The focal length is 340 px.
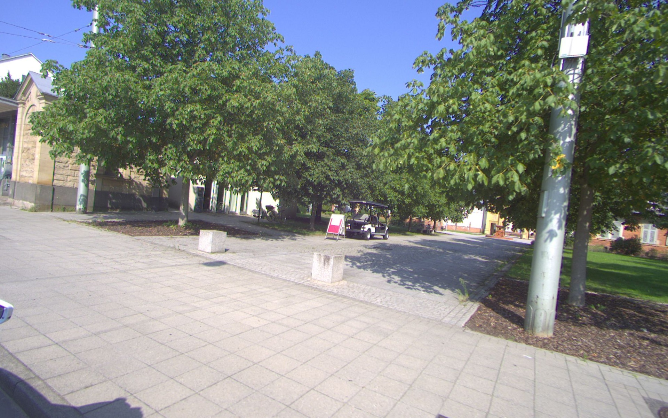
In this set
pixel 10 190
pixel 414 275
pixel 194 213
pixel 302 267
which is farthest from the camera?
pixel 194 213

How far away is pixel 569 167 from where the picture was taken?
4.53 m

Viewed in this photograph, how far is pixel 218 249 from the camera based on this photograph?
845 centimetres

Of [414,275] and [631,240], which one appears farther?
[631,240]

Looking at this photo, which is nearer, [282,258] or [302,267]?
[302,267]

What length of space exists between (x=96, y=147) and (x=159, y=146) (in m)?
1.71

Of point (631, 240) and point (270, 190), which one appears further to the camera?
point (631, 240)

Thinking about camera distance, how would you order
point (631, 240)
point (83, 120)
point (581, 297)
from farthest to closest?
1. point (631, 240)
2. point (83, 120)
3. point (581, 297)

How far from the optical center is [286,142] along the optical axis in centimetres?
1193

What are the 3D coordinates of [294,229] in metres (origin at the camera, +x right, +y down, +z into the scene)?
(-2.23, 0.57, 18.87)

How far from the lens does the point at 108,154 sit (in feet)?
33.4

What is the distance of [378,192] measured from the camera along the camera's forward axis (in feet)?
75.5

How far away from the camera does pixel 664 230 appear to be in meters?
32.1

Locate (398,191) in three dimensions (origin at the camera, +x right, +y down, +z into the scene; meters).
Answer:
(4.36, -1.77, 23.74)

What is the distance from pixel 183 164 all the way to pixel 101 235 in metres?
2.97

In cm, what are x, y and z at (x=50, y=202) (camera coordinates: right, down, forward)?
(-1147, -61, 1384)

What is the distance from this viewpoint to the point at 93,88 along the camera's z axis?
9.20 metres

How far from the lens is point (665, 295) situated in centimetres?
914

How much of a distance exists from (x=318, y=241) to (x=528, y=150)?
399 inches

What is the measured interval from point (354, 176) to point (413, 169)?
10149 millimetres

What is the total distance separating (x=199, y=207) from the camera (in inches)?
801

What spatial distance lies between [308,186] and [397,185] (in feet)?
28.3

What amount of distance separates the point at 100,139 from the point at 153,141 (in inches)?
53.8
